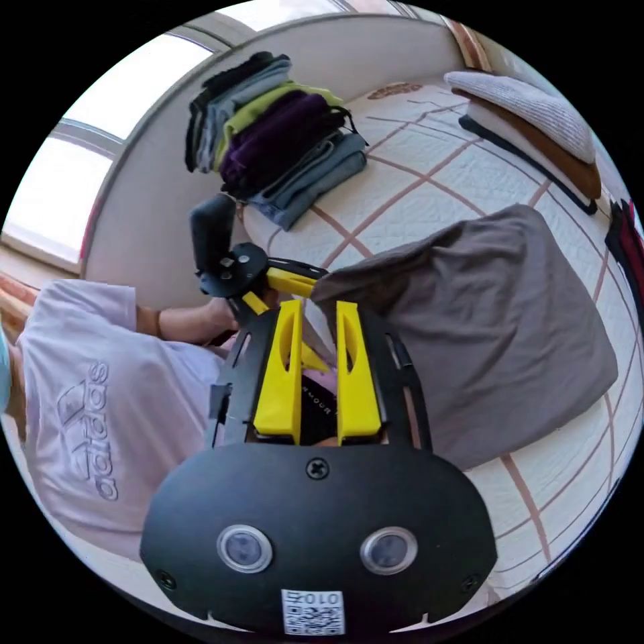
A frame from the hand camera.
Input: What's the camera depth reading for the point at (268, 276), in m? Reply in plain English.
Output: The z-distance from the camera to the point at (268, 276) is 0.209m.
Input: What's the camera depth reading for the point at (435, 415), in m? Reply in plain English.
Output: Relative to the camera, the point at (435, 415) sits at a depth of 0.202m.
Input: i need the depth for the point at (457, 259)
Use m. Reply in plain English.
Output: The distance from the camera to the point at (457, 259) is 0.209m.
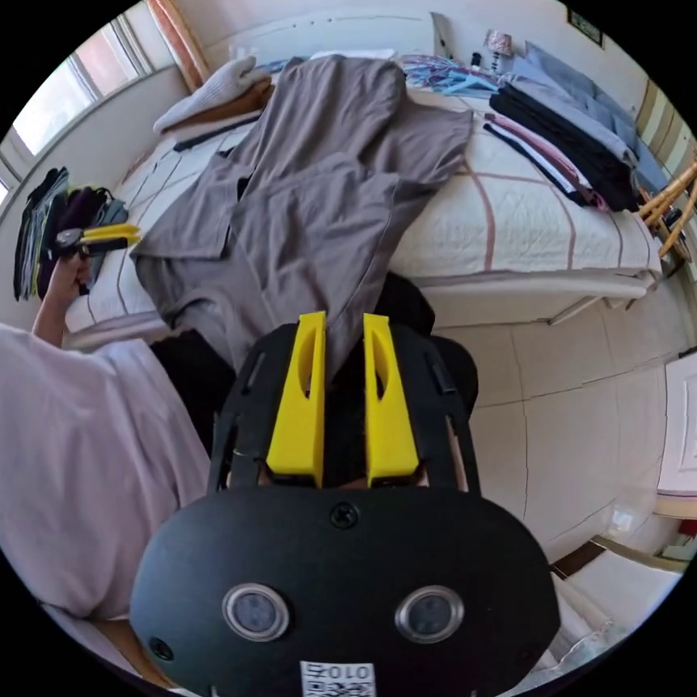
Input: What's the camera depth reading for the point at (400, 463), in m? Reply in plain English.
Output: The z-distance from the camera to the point at (400, 463) is 0.061m.
Input: What's the camera depth reading for the point at (344, 288), in m? Reply in plain English.
Output: Relative to the camera, the point at (344, 288) sits at a depth of 0.267m.
Input: i need the depth for the point at (439, 199)
Use m. Reply in plain English.
Output: The distance from the camera to the point at (439, 199) is 0.284m.
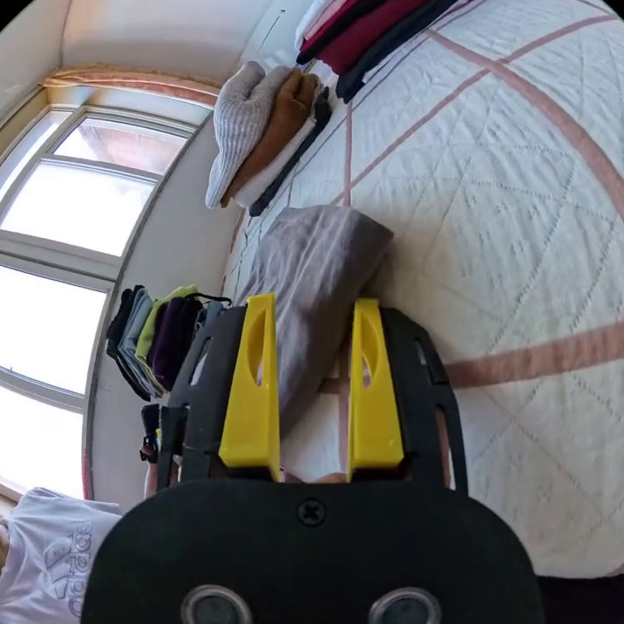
Input: What's the camera depth reading for the point at (128, 187), in m? Reply in plain English.
Output: The z-distance from the camera to the point at (128, 187) is 1.301m.
Input: What's the camera depth reading for the point at (171, 173), in m? Reply in plain English.
Output: Relative to the camera, the point at (171, 173) sits at a depth of 1.259m.
Input: i need the depth for the point at (517, 211)
Use m. Reply in plain English.
Output: The distance from the camera to the point at (517, 211) is 0.075m.
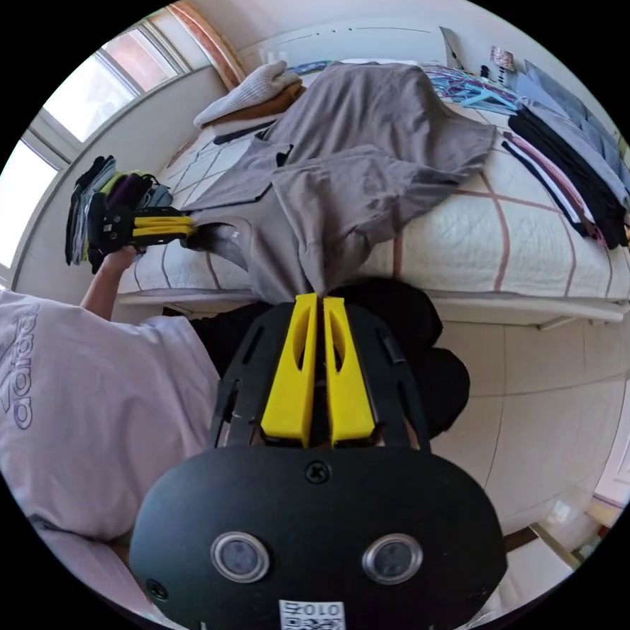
Input: What's the camera depth reading for the point at (243, 494), in m? Reply in plain English.
Output: The z-distance from the camera to the point at (243, 494) is 0.037m.
Input: What's the camera depth reading for the point at (184, 455), in m? Reply in plain English.
Output: Relative to the camera, the point at (184, 455) sits at a depth of 0.188m.
Input: i need the depth for the point at (189, 265)
Use m. Reply in plain English.
Output: The distance from the camera to the point at (189, 265) is 0.421m.
